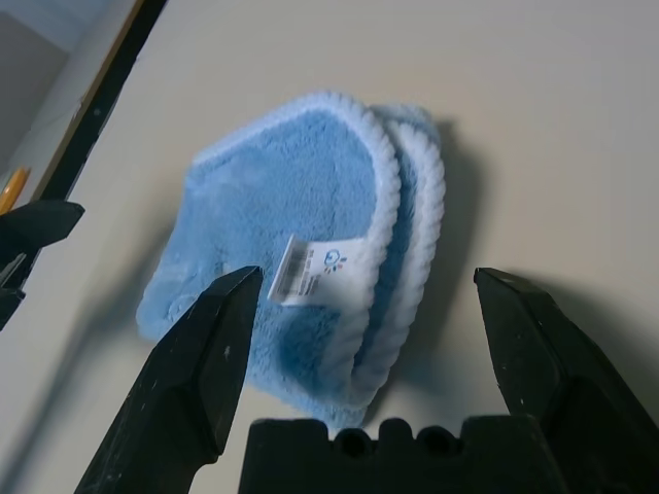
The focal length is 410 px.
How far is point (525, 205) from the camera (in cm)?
13.0
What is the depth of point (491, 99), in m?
0.16
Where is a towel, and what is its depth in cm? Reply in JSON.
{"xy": [333, 172], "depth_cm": 15.5}
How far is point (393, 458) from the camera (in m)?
0.06
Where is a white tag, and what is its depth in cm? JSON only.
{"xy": [319, 273], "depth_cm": 14.2}
